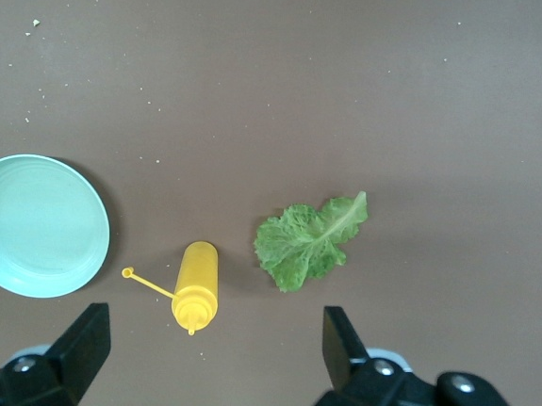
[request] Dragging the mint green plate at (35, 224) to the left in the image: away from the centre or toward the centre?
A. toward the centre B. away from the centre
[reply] B
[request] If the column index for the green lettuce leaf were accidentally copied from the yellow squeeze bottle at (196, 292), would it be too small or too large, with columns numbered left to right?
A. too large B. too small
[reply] B
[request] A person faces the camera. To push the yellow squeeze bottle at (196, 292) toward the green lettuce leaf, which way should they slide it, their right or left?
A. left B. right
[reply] A
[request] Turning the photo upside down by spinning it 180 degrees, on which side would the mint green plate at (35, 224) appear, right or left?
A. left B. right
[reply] B
